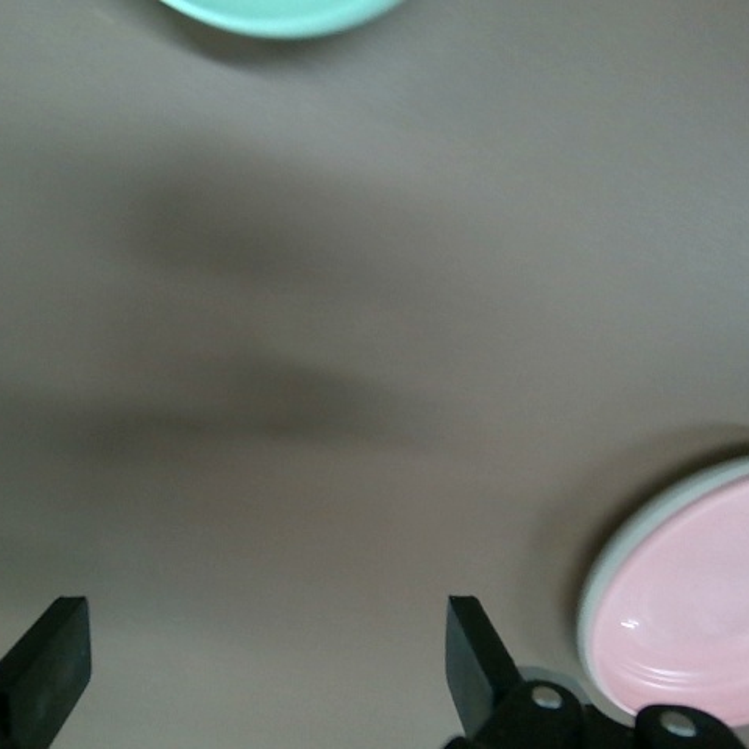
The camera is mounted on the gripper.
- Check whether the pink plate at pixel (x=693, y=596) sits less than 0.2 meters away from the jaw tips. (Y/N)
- N.
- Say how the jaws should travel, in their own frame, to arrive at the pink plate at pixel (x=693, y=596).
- 0.238 meters right, 0.082 meters down, 0.184 meters forward.
